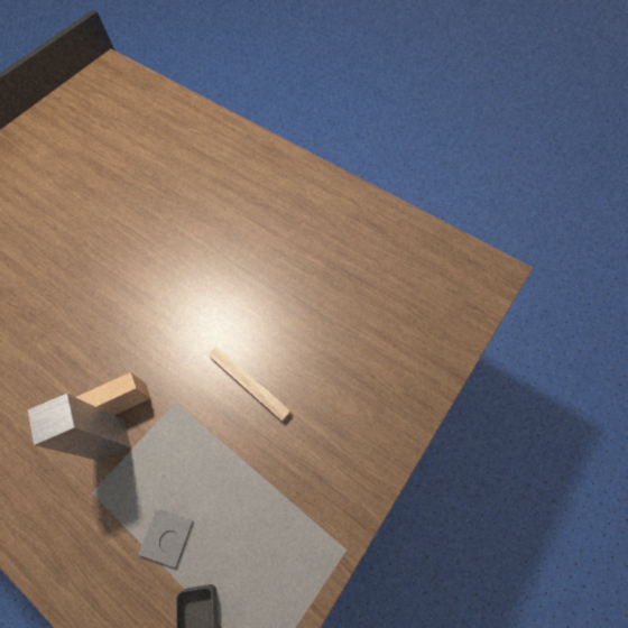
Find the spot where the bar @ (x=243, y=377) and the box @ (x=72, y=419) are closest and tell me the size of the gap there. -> 21.3 cm.
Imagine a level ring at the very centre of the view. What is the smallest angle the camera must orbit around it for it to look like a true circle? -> 25 deg.
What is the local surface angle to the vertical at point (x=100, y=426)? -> 0 deg.
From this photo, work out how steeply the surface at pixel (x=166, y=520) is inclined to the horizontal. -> 1 deg.
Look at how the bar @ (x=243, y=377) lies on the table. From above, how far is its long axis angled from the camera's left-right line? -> 41 deg.
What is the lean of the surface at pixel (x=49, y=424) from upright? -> 90 deg.
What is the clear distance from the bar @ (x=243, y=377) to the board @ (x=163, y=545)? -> 24.3 cm.
